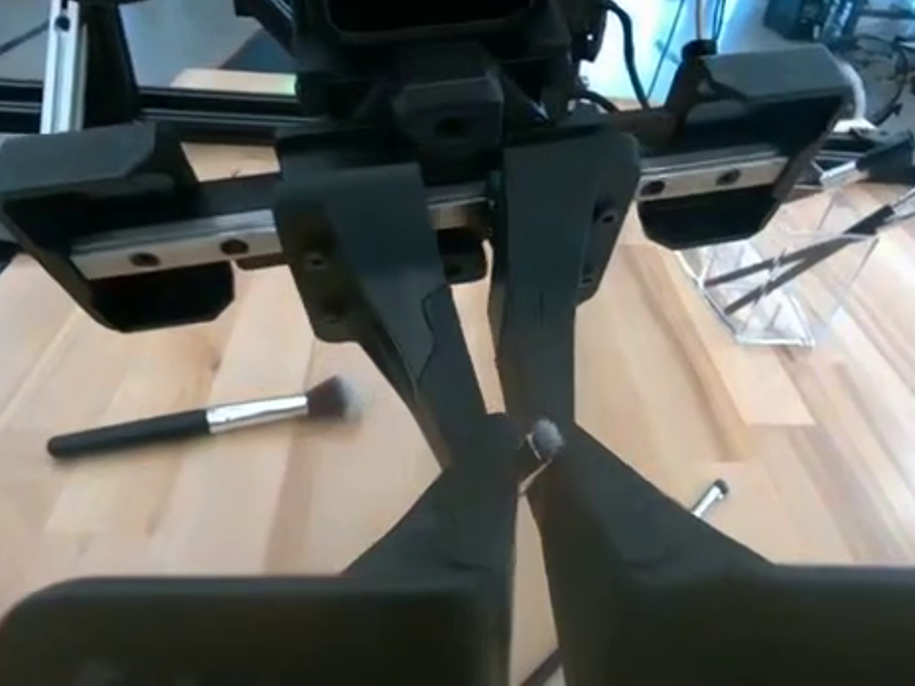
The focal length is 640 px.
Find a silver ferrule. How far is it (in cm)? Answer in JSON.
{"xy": [235, 416], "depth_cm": 30.5}
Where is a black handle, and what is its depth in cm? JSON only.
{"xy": [178, 426], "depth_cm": 29.5}
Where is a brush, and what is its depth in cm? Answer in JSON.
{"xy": [332, 401], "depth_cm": 31.8}
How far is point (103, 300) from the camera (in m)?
0.16
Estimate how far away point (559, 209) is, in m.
0.14
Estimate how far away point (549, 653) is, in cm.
23.7
